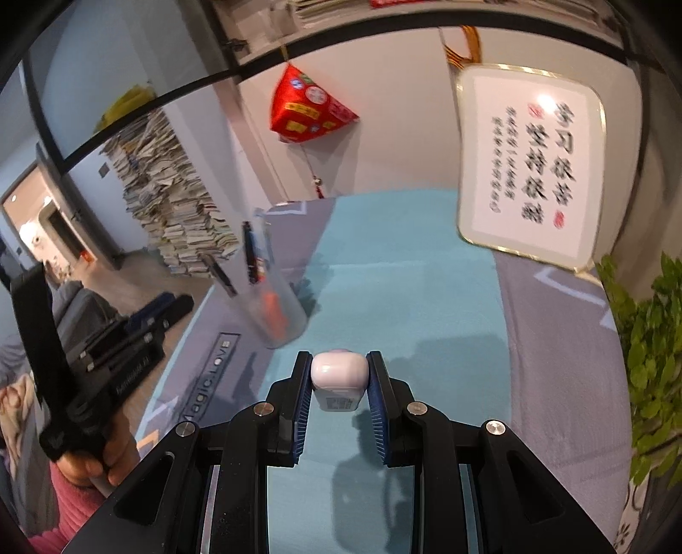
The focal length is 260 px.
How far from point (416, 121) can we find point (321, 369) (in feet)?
1.954

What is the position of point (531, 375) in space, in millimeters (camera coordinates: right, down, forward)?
(178, 79, 187)

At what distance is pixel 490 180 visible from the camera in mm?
262

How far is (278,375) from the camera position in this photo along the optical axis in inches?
10.68

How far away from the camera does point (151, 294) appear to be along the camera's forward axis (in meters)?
1.568

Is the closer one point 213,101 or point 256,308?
point 256,308

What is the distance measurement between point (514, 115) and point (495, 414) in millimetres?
322

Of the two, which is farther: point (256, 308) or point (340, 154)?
point (340, 154)

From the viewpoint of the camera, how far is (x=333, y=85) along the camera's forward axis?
468 millimetres

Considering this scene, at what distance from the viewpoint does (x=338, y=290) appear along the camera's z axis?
1.077 ft

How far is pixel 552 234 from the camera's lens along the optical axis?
0.235 metres

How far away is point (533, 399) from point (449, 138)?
558 mm

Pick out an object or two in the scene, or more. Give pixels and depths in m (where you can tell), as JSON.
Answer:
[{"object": "small white correction-tape dispenser", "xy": [338, 379], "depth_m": 0.102}, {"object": "green plant", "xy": [652, 362]}]

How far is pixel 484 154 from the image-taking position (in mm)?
252

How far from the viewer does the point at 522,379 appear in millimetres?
187

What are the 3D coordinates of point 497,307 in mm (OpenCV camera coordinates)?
(170, 18, 245)

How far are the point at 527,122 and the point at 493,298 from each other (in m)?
0.217

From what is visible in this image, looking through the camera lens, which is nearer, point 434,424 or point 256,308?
point 434,424
